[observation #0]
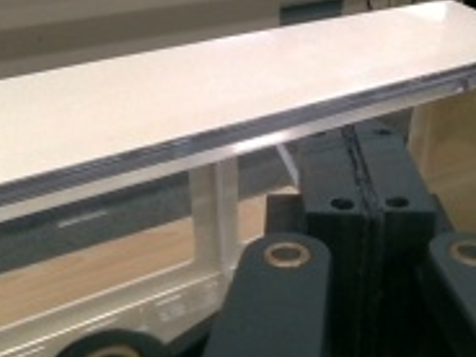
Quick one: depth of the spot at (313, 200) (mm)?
87mm
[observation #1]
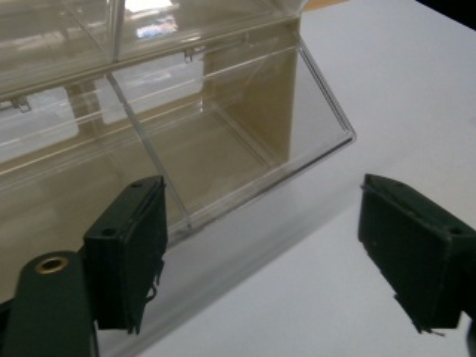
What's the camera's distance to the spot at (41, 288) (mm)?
59mm
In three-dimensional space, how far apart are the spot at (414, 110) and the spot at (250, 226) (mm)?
263mm
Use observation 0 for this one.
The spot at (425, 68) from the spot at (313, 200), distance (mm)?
142mm
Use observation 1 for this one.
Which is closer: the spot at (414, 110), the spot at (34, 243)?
the spot at (34, 243)
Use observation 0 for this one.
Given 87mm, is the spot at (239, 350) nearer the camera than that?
yes
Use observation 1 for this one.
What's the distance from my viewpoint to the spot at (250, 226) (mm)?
263mm
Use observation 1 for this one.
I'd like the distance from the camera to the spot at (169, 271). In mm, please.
233mm
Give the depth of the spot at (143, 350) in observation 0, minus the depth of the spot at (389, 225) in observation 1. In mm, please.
-23mm
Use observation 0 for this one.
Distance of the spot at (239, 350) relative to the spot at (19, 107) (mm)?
153mm
